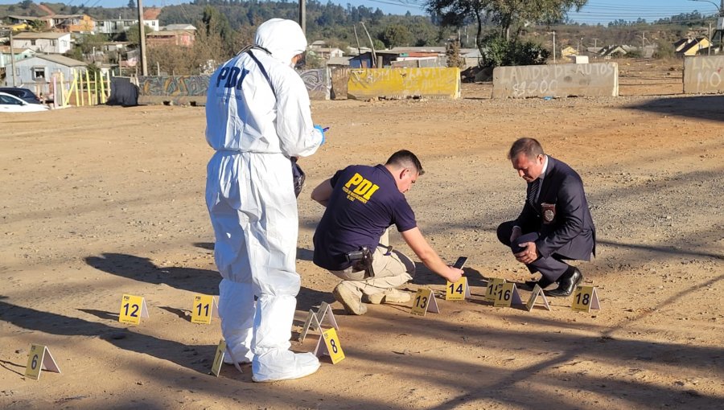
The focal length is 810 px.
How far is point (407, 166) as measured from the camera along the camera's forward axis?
602 cm

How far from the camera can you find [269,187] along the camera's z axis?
4.72m

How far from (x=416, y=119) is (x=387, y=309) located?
638 inches

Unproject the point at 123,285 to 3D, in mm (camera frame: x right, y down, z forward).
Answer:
(-2188, 742, 7441)

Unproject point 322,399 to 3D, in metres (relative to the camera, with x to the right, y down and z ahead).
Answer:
(-0.22, 1.12, 4.66)

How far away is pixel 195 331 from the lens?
20.0 feet

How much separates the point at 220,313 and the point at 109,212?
6.62 meters

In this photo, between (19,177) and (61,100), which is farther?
(61,100)

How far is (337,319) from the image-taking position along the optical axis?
632 centimetres

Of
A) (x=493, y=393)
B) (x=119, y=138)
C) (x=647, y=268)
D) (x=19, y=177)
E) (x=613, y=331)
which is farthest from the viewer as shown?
(x=119, y=138)

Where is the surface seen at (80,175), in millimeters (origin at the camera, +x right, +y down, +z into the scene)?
(-5097, -531, 14664)

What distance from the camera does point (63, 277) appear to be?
7.76 m

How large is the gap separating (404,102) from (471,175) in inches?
643

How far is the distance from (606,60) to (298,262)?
182 ft

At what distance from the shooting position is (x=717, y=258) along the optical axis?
769 cm

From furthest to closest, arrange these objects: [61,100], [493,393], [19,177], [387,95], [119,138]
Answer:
[61,100] > [387,95] > [119,138] > [19,177] > [493,393]

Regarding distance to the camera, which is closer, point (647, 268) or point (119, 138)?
point (647, 268)

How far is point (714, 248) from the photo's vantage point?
806 centimetres

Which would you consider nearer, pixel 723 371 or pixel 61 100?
pixel 723 371

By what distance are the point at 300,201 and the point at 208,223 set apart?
5.97ft

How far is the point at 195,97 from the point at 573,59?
30.8 m

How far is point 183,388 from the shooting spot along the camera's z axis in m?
4.89

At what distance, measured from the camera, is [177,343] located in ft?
19.2
